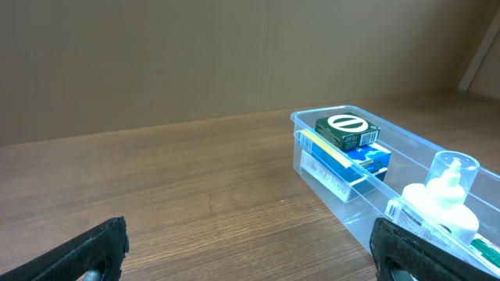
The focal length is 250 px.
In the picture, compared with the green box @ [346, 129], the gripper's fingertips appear lower.
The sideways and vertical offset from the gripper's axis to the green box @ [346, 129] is 13.3 centimeters right and 6.8 centimeters down.
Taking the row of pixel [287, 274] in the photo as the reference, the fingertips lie above it.
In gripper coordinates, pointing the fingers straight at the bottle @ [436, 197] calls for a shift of 16.3 centimeters right and 6.9 centimeters down.
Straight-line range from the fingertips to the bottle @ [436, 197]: 20.6 centimeters.
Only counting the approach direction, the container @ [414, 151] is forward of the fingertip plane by 23.3 centimeters.
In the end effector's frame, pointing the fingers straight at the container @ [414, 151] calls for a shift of 22.5 centimeters right and 9.1 centimeters down.
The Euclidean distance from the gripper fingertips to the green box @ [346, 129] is 29.2 centimeters.
